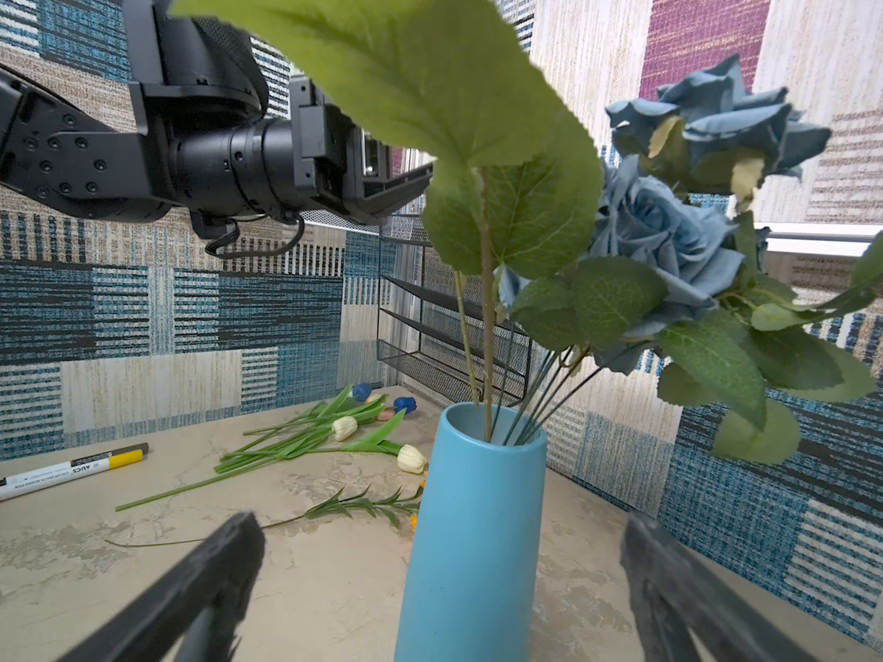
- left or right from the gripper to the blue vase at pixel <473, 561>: right
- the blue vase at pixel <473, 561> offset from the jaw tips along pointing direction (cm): 7.8
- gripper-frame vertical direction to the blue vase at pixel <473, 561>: down
